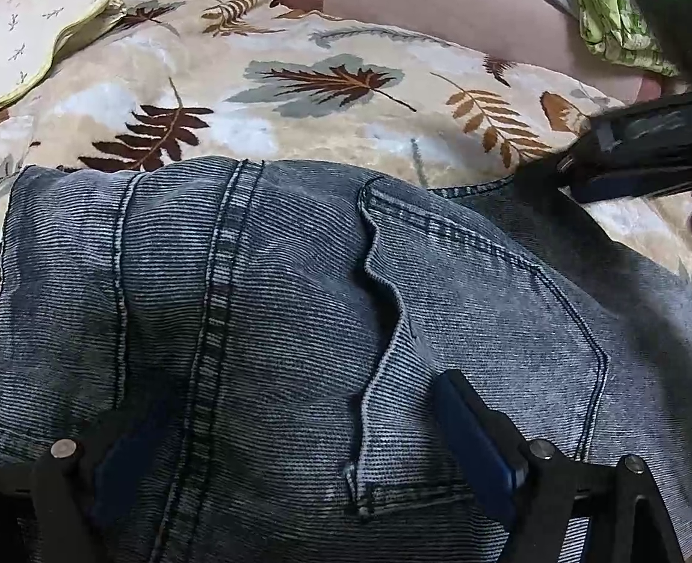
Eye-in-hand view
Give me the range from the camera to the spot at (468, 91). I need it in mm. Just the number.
321
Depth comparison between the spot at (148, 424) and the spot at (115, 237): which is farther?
spot at (115, 237)
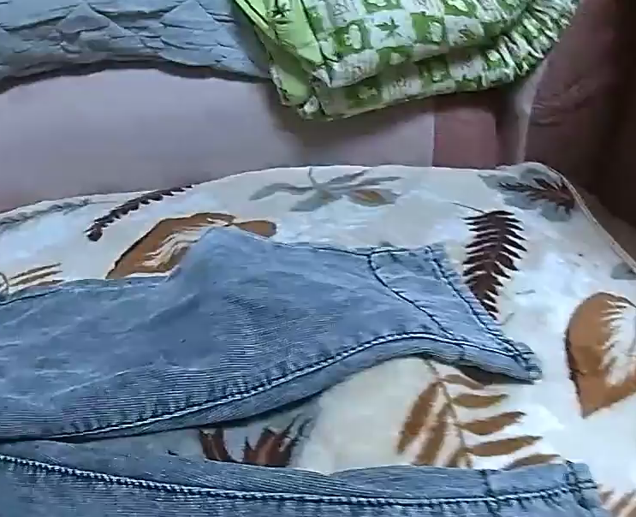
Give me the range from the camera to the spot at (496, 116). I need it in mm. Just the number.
675
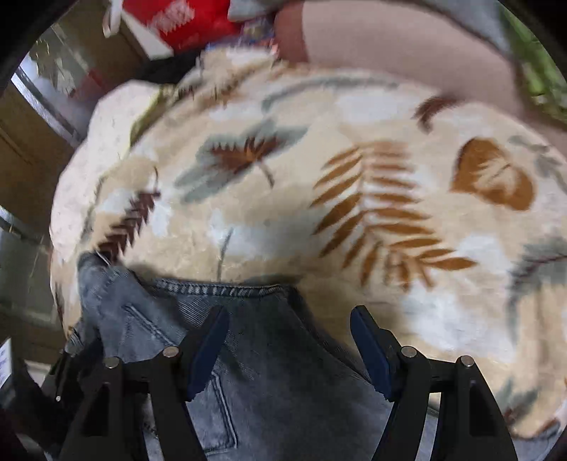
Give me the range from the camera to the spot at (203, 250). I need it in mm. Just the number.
189
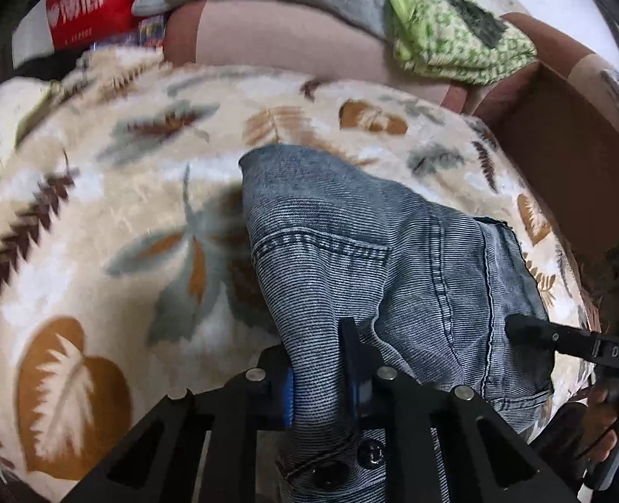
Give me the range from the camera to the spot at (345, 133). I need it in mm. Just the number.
310
